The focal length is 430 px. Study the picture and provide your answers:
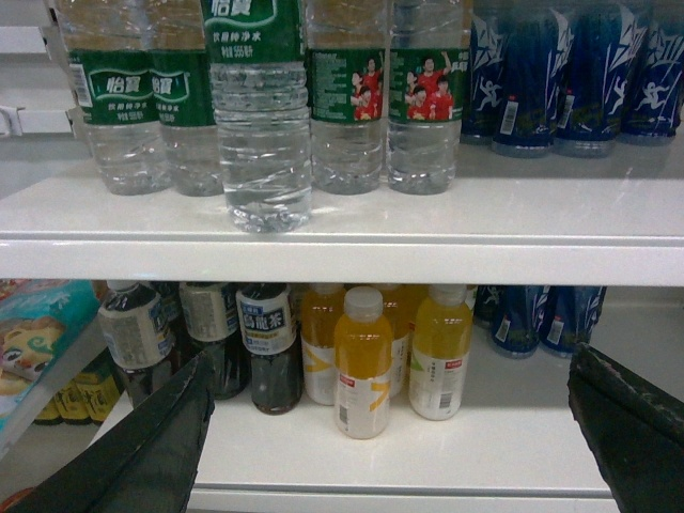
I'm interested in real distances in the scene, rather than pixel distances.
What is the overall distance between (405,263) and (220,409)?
1.192 feet

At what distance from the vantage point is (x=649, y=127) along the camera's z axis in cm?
52.5

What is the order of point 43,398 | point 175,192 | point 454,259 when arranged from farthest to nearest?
point 43,398 > point 175,192 > point 454,259

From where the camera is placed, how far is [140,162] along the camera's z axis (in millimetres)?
370

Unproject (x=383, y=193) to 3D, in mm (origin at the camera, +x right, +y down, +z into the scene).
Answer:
(30, -65, 381)

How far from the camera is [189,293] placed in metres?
0.48

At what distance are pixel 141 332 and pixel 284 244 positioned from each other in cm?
24.5

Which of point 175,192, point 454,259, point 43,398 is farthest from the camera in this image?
point 43,398

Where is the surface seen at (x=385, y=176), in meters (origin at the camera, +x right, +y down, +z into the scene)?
(0.035, -0.088, 0.416)

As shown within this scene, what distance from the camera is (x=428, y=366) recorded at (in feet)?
1.59

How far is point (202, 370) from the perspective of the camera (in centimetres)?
9.5

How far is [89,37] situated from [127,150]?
0.09 m

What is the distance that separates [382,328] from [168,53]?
1.009 ft

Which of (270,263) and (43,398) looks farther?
(43,398)

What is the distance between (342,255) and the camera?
0.984 ft

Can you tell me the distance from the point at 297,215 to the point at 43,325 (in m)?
0.43

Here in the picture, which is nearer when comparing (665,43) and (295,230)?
(295,230)

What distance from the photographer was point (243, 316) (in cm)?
46.9

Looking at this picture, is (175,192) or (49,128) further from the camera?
(49,128)

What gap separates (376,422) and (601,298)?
374mm

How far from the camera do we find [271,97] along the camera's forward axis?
0.850ft

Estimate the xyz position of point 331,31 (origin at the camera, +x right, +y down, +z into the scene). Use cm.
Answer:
(-1.3, -17.6, 31.6)

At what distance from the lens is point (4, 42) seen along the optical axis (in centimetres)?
53.0
